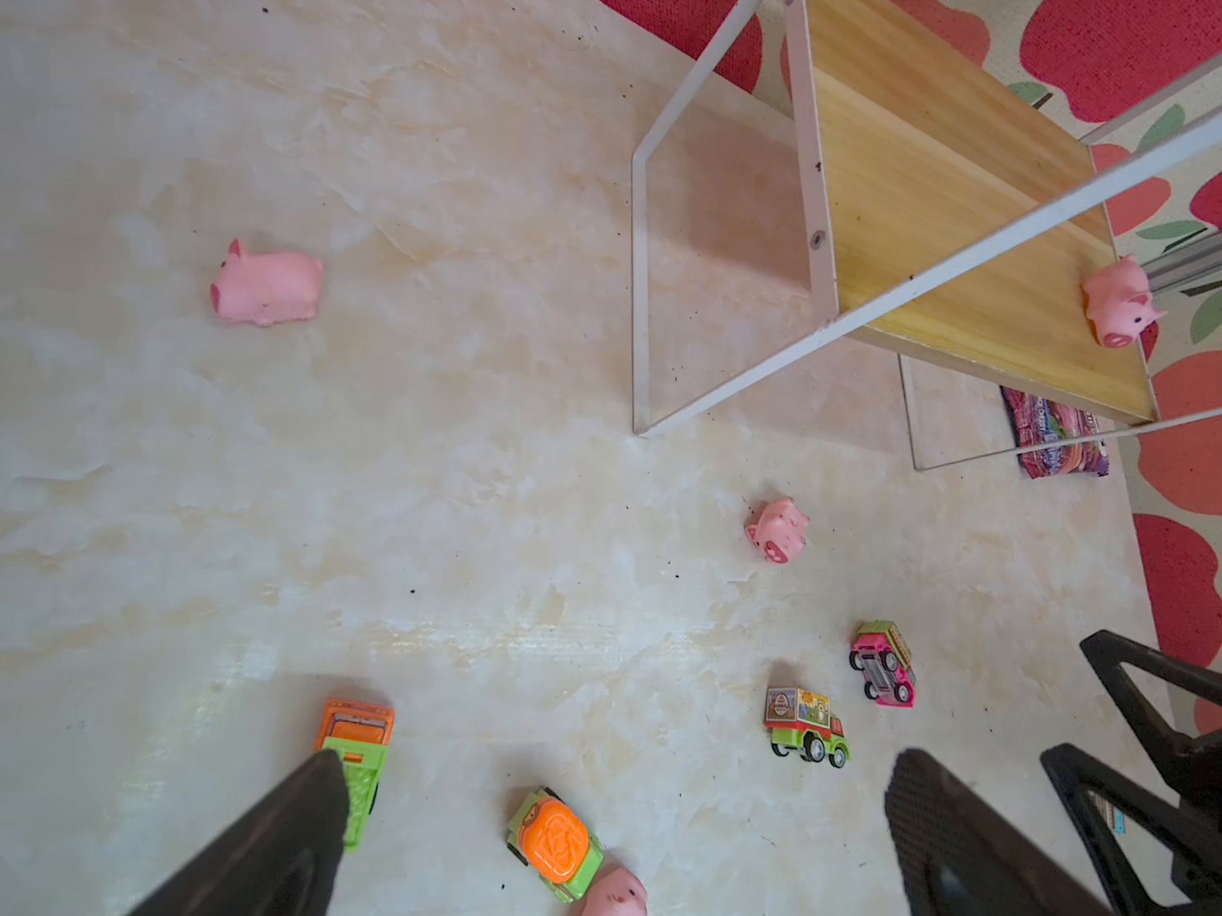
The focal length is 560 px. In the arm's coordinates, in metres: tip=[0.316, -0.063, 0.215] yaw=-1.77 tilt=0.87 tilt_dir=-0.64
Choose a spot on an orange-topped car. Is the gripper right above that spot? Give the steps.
Orange-topped car: at (556, 842)
Where the gripper would land: (425, 690)
Error right in the image ~ 0.056 m
Error up in the image ~ -0.060 m
Image right, in the arm's axes = (cos(yaw), sin(yaw)) = (cos(-1.77), sin(-1.77)) = (-0.198, -0.980)
Image up, in the arm's axes = (-sin(yaw), cos(yaw)) = (0.980, -0.198)
Move = error right * image right + error up * image up = 0.056 * (-0.198, -0.980) + (-0.060) * (0.980, -0.198) = (-0.070, -0.043) m
Target = tip + move = (0.316, -0.063) + (-0.070, -0.043) = (0.246, -0.106) m
Length of the move = sqrt((-0.070)**2 + (-0.043)**2) = 0.082 m
Lined up (within 0.02 m)? 0.082 >= 0.02, so no
